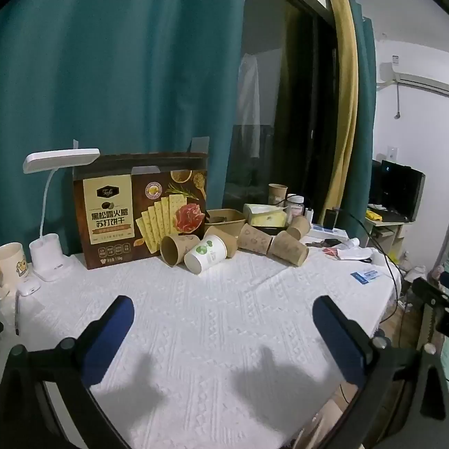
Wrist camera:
The distance of the white paper cup at (210, 251) from the white desk lamp at (51, 264) is about 40 centimetres.
Relative to the camera, the white paper cup at (210, 251) sits at a depth of 48 centimetres.
End to end, the white paper cup at (210, 251) spans about 10 centimetres.
The depth of the white desk lamp at (51, 264) is 39 centimetres.
